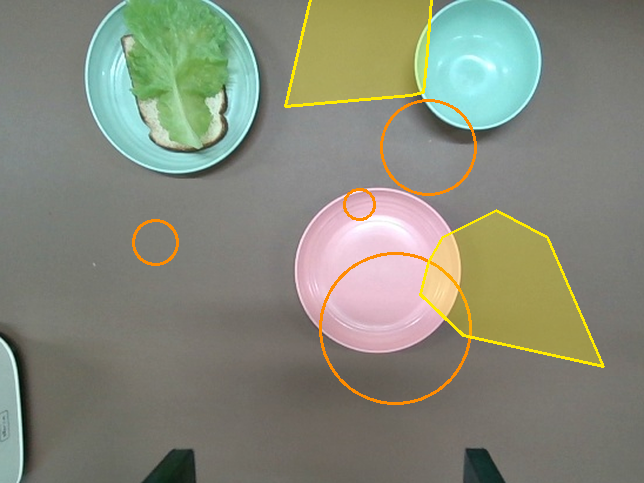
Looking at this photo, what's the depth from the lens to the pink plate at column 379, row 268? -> ~563 millimetres
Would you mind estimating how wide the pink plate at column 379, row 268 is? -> ~199 millimetres
